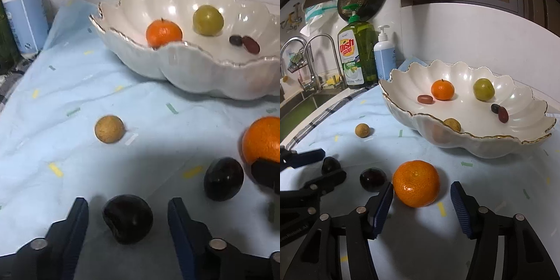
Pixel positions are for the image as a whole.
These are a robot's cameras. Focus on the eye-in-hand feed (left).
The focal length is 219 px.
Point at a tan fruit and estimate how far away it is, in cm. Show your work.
Position in the image: (109, 128)
Endpoints: (97, 138), (122, 120)
Apparent size = sqrt((122 - 97)^2 + (138 - 120)^2) = 31 px
Actual size ≈ 2.3 cm
Distance from the camera = focal length * actual size / apparent size = 219 * 2.3 / 31 = 16.2 cm
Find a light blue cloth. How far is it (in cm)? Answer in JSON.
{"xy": [45, 132], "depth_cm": 18.4}
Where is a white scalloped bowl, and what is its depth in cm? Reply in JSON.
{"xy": [266, 79], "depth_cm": 13.1}
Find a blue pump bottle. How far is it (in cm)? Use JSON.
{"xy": [23, 11], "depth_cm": 24.8}
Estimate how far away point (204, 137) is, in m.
0.168
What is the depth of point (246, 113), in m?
0.181
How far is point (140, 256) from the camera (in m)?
0.114
